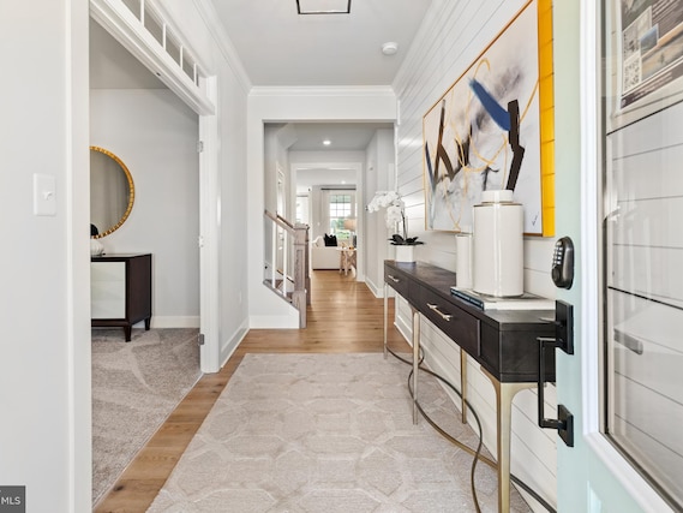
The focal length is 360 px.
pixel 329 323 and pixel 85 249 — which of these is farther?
pixel 329 323

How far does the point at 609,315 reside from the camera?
614 millimetres

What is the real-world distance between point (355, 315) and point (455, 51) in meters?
3.25

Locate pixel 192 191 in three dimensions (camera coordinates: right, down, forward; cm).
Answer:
(-170, -74, 402)

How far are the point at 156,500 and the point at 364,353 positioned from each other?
2033mm

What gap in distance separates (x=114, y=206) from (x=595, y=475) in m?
4.63

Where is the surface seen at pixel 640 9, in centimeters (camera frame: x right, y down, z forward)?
(43, -36, 54)

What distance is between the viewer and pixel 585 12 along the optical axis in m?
0.61

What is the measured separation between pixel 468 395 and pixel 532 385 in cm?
118

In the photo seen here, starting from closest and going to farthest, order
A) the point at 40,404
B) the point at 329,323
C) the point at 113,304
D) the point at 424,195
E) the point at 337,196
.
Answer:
the point at 40,404 → the point at 424,195 → the point at 113,304 → the point at 329,323 → the point at 337,196

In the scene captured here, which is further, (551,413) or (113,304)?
(113,304)

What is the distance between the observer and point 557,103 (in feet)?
2.38

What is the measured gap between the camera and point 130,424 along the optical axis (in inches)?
77.8

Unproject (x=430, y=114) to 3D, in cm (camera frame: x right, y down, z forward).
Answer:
(65, -105, 270)

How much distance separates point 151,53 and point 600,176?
1.99m

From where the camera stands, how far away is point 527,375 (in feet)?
3.39

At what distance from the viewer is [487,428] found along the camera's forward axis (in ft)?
6.11

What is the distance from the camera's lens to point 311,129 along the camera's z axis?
604 cm

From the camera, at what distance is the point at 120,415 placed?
2.07 m

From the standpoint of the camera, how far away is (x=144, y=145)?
3981 mm

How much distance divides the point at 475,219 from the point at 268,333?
3000 mm

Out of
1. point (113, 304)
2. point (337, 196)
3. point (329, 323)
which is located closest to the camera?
point (113, 304)

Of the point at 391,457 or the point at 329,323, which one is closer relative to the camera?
the point at 391,457
